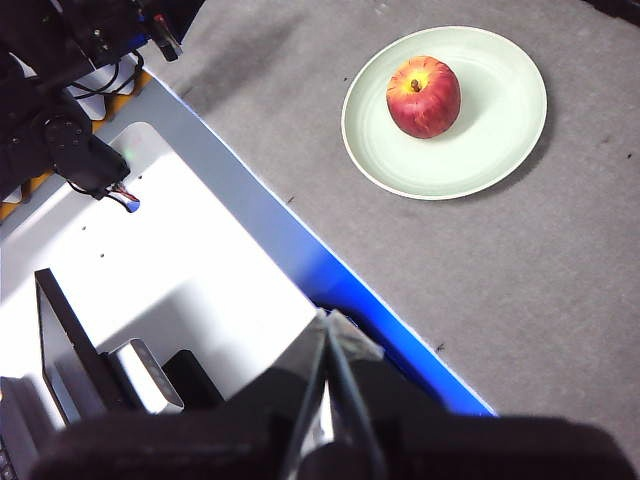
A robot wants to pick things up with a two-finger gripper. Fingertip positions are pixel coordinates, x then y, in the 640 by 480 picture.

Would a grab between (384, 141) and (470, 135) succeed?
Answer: No

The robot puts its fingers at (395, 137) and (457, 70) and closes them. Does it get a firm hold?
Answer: Yes

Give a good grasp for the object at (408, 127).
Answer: [[377, 109], [471, 94]]

